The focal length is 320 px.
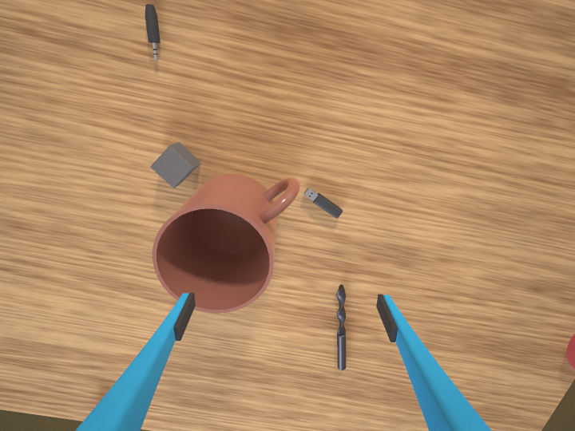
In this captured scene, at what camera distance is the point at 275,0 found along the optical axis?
0.272 m

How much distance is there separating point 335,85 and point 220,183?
0.455 feet

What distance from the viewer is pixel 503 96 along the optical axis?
0.299 metres

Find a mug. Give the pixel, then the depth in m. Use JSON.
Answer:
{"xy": [222, 242], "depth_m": 0.341}

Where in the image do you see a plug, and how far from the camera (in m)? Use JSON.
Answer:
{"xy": [323, 203], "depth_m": 0.320}

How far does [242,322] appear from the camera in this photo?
0.380 metres

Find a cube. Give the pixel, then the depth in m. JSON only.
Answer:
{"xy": [175, 164], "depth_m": 0.290}

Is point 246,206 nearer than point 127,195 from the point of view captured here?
Yes

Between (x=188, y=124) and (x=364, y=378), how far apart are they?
1.202 ft

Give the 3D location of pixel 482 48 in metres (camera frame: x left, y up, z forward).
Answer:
(-0.173, 0.148, 0.285)

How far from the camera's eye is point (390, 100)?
299 millimetres

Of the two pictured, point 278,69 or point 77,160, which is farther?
point 77,160

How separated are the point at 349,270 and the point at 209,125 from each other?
211 millimetres

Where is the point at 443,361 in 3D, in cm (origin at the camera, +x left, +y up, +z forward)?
(-19.5, -18.3, 40.1)

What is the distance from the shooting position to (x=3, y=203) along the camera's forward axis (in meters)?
0.330

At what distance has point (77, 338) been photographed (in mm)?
386

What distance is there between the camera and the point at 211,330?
15.08 inches

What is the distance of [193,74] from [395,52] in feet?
0.598

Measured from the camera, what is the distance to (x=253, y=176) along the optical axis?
32.2 cm

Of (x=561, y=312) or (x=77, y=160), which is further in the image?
(x=561, y=312)
